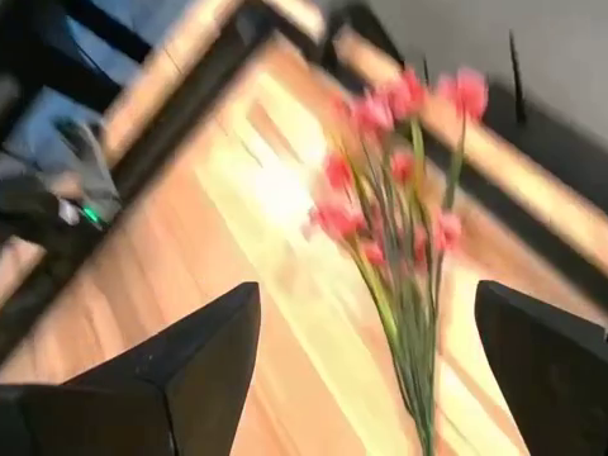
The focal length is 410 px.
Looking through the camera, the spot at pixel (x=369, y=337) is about 326 millimetres away.
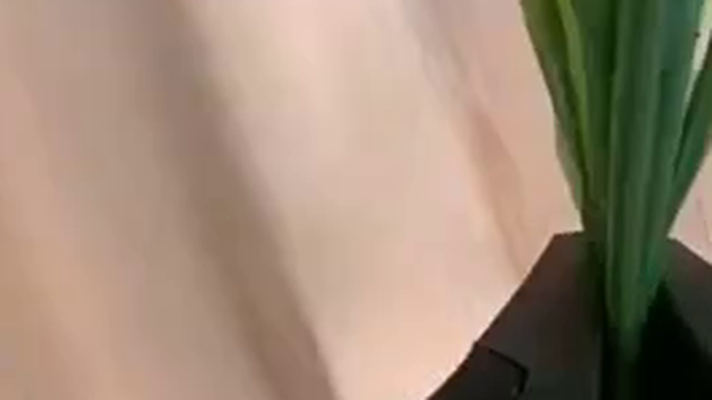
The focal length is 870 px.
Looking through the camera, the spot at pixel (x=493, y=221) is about 156 millimetres away.
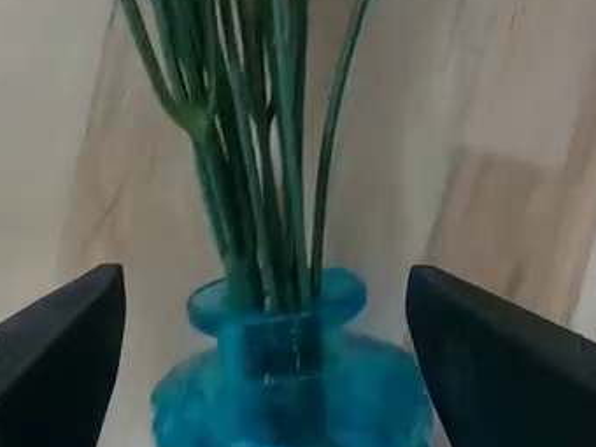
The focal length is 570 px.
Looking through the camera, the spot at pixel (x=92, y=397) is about 84 millimetres away.
